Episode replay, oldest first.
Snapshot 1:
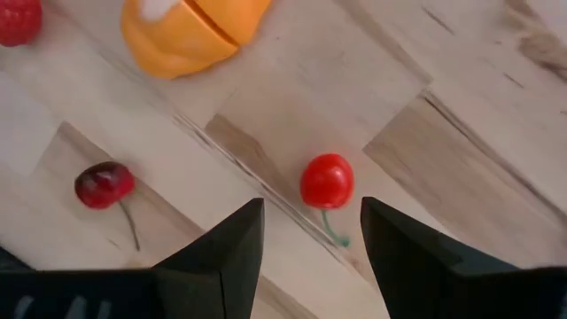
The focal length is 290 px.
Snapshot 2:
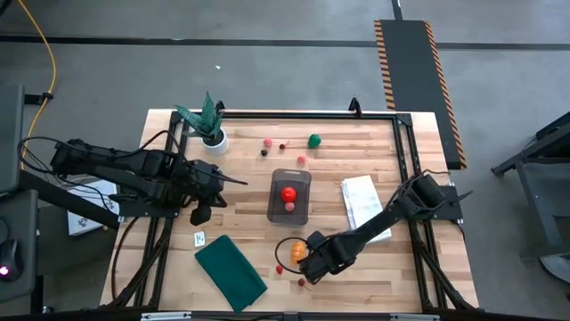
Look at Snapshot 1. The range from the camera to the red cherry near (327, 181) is 12.1 centimetres.
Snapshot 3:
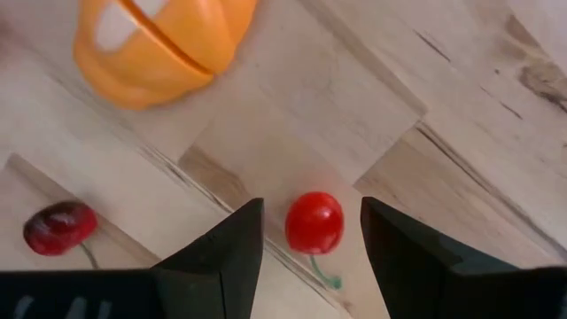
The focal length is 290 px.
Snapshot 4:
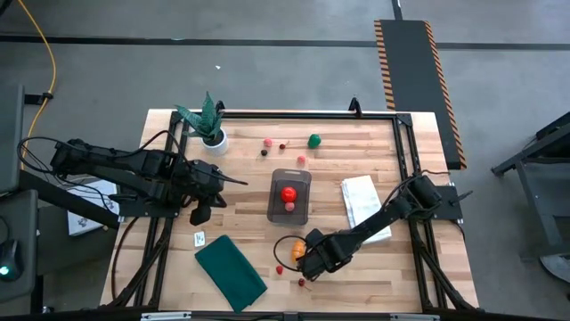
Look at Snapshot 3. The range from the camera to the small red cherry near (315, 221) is 10.9 centimetres.
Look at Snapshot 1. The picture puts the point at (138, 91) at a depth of 13.5 centimetres.
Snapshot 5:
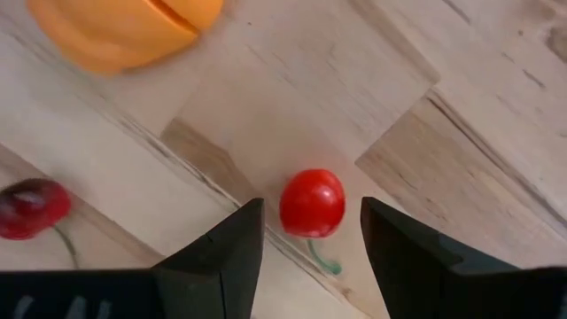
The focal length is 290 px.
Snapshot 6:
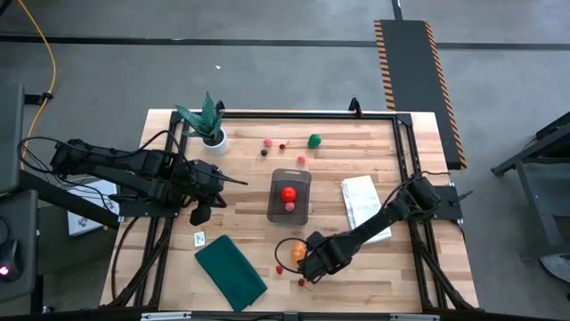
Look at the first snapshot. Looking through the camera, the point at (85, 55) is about 13.2 centimetres away.
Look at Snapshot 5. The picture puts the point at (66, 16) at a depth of 7.1 centimetres.
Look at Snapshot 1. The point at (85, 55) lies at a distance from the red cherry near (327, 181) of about 12.5 centimetres.
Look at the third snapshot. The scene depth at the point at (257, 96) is 11.5 centimetres.
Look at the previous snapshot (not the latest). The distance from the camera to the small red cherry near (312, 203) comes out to 10.0 centimetres.
